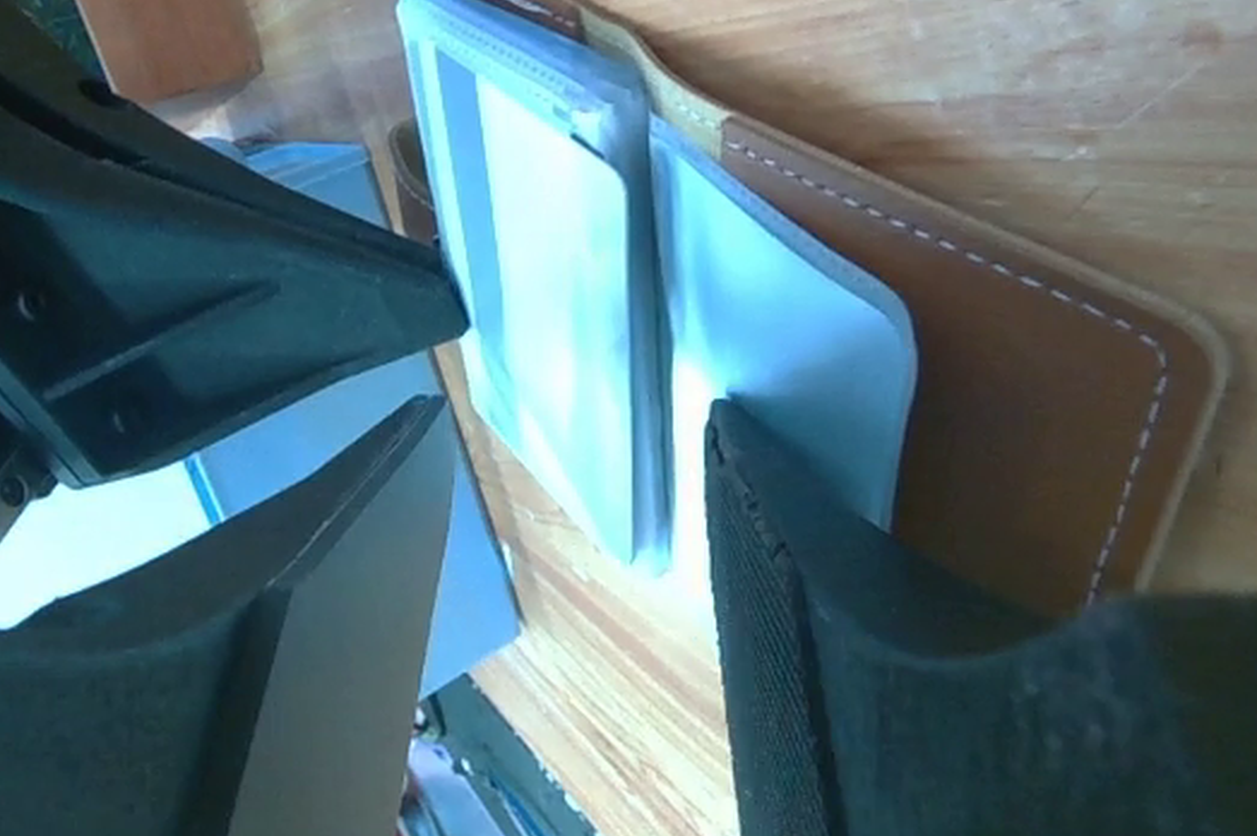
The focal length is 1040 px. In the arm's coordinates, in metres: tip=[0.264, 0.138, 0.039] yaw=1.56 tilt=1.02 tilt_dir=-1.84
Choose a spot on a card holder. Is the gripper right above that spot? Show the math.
Card holder: at (1068, 363)
Going straight down, the gripper lands at: (645, 387)
Error right in the picture ~ 0.055 m
Error up in the picture ~ 0.041 m
Picture right, in the arm's axes = (cos(yaw), sin(yaw)) = (cos(1.56), sin(1.56)) = (0.011, 1.000)
Picture up, in the arm's axes = (-sin(yaw), cos(yaw)) = (-1.000, 0.011)
Move = error right * picture right + error up * picture up = 0.055 * (0.011, 1.000) + 0.041 * (-1.000, 0.011) = (-0.040, 0.055) m
Target = tip + move = (0.264, 0.138) + (-0.040, 0.055) = (0.224, 0.193) m
Distance to move = sqrt((-0.040)**2 + 0.055**2) = 0.068 m
Lined up (within 0.02 m)? 0.068 >= 0.02, so no
